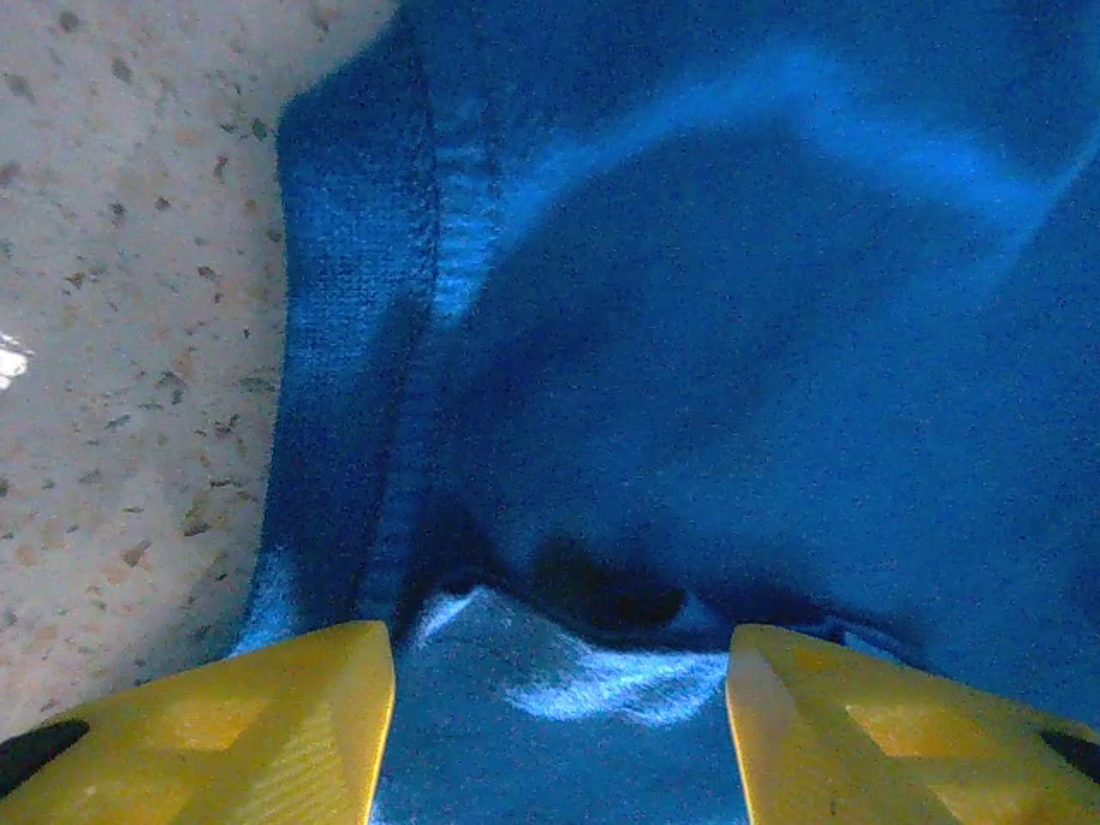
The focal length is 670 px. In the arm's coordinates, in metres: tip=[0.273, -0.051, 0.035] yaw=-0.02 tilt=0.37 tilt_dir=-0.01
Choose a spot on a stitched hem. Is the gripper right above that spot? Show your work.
Stitched hem: pixel (430, 258)
Spot straight below the gripper: (527, 591)
Gap right in the image ≈ -0.010 m
Gap up in the image ≈ 0.053 m
Image right, in the arm's axes = (cos(yaw), sin(yaw)) = (cos(-0.02), sin(-0.02)) = (1.000, -0.020)
Image up, in the arm's axes = (-sin(yaw), cos(yaw)) = (0.020, 1.000)
Move = gap right · image right + gap up · image up = -0.010 · (1.000, -0.020) + 0.053 · (0.020, 1.000) = (-0.009, 0.053) m
New position = tip + move = (0.273, -0.051) + (-0.009, 0.053) = (0.264, 0.002) m
Distance to move = √((-0.009)² + 0.053²) = 0.054 m
Lined up (within 0.02 m)? 0.054 ≥ 0.02, so no
